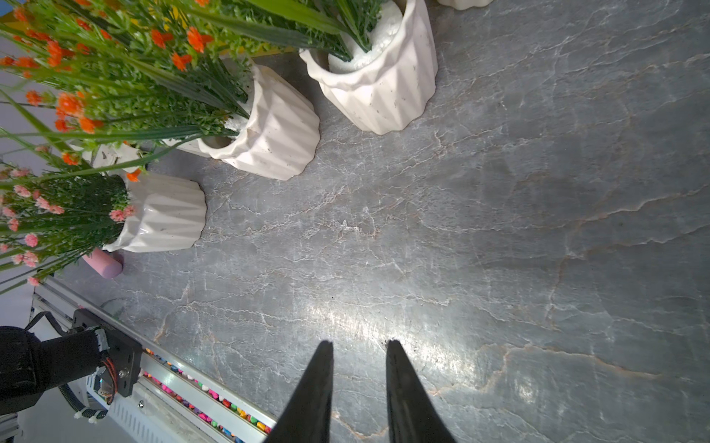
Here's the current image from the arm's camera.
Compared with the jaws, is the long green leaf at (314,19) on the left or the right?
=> left
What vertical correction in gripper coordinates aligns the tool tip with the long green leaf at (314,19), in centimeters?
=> up by 11.5
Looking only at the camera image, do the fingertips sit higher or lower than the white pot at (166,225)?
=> lower
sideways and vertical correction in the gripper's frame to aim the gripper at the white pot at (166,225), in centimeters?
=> left by 21.7; down by 4.7
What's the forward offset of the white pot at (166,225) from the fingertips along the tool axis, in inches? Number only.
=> 7.2
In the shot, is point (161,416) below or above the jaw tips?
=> below
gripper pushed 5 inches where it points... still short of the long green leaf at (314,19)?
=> no
